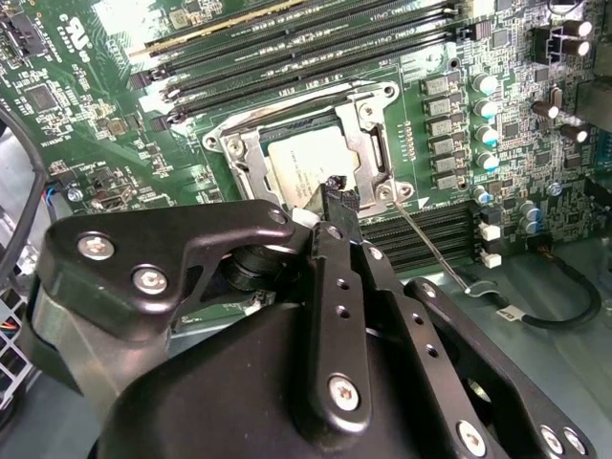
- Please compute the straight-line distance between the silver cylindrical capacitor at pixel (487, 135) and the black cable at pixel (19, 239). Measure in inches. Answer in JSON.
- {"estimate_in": 9.2}
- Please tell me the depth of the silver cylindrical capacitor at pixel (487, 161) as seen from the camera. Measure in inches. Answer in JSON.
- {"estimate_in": 7.7}
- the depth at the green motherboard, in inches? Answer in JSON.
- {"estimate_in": 7.2}
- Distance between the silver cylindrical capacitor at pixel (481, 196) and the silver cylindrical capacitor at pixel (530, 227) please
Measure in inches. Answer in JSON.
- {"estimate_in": 1.5}
